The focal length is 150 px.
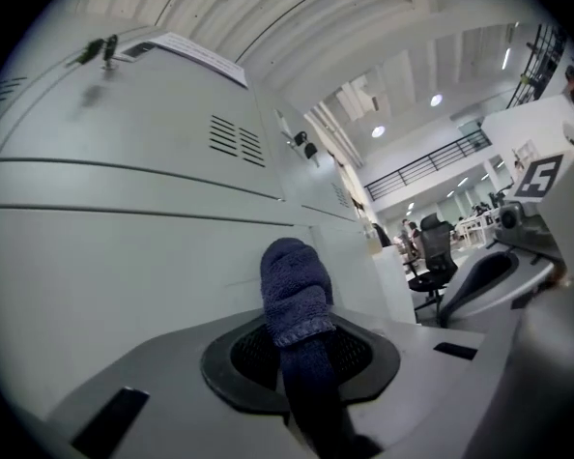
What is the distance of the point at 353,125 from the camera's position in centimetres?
400.3

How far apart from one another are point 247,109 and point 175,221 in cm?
22.4

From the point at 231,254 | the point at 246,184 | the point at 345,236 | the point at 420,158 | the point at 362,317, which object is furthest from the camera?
the point at 420,158

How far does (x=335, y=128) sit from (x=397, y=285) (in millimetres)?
4964

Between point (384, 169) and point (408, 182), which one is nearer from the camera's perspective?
point (408, 182)

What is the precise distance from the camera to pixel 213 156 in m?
0.117

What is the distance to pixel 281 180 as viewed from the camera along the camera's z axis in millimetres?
184

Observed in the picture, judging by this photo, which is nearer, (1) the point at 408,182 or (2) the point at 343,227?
(2) the point at 343,227

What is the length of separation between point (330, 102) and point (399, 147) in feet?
10.601

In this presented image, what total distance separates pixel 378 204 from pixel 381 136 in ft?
8.641

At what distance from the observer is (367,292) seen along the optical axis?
0.258 m

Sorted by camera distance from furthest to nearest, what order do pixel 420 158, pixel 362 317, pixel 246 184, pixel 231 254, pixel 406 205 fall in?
pixel 406 205 > pixel 420 158 > pixel 246 184 > pixel 231 254 > pixel 362 317

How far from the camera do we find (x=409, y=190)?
13.799 feet

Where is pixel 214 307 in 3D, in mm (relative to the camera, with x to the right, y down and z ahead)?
(-44, 46, 75)

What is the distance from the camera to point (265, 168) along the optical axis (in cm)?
16.7

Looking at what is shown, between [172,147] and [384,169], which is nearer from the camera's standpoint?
[172,147]

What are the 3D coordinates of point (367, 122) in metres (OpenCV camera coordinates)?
(2.667, -3.640, 3.882)

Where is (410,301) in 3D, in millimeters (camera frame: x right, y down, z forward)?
(644, 378, 571)

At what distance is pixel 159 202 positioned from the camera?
2.90 inches

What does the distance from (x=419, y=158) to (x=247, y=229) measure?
6.497m

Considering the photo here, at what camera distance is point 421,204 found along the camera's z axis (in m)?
4.507

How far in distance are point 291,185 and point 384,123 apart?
6176 millimetres

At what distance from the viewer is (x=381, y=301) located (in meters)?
0.314
